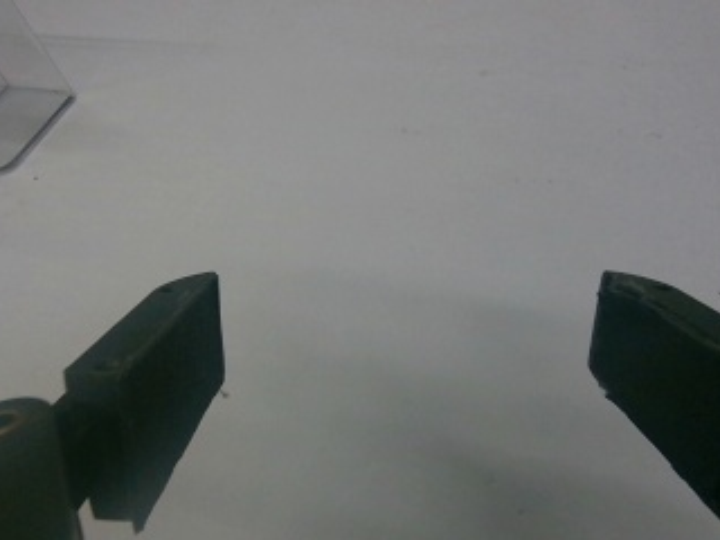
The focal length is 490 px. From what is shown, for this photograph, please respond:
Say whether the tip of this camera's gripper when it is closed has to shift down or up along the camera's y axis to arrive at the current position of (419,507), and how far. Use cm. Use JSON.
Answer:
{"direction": "down", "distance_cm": 5.5}

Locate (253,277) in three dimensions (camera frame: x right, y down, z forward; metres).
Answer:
(-0.038, 0.003, 0.176)

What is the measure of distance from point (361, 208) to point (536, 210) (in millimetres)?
66

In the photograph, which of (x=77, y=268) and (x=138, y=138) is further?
(x=138, y=138)

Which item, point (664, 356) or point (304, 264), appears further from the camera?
point (304, 264)

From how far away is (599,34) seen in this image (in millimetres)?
240

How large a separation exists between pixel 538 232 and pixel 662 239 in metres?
0.04

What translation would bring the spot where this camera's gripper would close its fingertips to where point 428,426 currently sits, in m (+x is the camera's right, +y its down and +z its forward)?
(0.011, 0.037, 0.029)

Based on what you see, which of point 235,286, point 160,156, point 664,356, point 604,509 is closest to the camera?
point 664,356

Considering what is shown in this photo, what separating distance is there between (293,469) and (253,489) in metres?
0.01

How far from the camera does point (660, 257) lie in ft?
0.55

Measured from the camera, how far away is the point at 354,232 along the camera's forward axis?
18.4 cm

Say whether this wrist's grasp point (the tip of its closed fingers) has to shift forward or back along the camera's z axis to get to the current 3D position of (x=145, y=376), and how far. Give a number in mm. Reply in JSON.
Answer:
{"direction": "back", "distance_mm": 43}

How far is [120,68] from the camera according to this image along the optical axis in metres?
0.26

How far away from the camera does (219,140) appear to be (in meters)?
0.22

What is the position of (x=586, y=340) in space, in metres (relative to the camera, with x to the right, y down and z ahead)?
(0.071, 0.022, 0.152)

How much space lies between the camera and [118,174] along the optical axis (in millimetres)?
213

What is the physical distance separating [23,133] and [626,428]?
0.905ft

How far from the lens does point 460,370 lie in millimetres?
150

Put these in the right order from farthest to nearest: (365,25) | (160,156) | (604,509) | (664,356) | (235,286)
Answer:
(365,25), (160,156), (235,286), (604,509), (664,356)

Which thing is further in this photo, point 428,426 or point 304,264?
point 304,264

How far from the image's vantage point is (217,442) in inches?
5.64

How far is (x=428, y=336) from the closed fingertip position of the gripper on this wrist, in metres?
0.05

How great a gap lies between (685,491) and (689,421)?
0.07 meters

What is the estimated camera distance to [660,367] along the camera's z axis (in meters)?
0.08

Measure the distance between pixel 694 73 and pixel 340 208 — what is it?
17.3 cm

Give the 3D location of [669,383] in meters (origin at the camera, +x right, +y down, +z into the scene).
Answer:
(0.050, 0.018, 0.078)
